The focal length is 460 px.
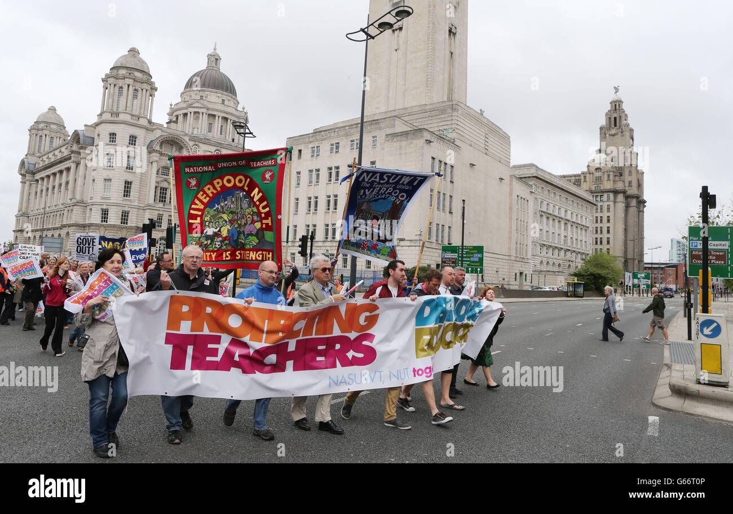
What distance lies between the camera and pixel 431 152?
5403 cm

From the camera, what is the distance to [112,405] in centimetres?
462

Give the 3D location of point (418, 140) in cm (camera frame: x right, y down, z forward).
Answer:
(606, -1353, 5297)

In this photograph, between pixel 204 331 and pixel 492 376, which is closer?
pixel 204 331

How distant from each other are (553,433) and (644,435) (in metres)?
1.11

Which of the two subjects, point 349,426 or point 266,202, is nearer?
point 349,426

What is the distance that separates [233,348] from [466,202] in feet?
189

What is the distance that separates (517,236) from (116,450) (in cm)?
7629

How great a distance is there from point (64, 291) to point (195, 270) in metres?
6.61

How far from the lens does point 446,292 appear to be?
7414mm

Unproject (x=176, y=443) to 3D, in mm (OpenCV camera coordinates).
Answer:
(-2003, 1962, 4801)

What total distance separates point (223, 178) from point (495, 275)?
63.6 m

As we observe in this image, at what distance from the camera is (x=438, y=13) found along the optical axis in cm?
6525

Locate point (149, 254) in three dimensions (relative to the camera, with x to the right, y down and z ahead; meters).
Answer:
(-8.48, -0.10, 17.80)

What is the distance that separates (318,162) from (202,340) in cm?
5879

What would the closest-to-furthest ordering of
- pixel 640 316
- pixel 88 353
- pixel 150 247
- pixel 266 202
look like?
1. pixel 88 353
2. pixel 266 202
3. pixel 150 247
4. pixel 640 316

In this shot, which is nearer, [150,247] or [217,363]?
[217,363]

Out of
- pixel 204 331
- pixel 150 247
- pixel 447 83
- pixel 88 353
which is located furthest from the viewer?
pixel 447 83

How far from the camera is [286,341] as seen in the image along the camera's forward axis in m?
5.45

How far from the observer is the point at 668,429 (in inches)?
231

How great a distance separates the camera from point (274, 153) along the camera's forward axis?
22.2 ft

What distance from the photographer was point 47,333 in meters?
9.62

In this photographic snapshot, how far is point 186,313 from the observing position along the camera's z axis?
5199mm
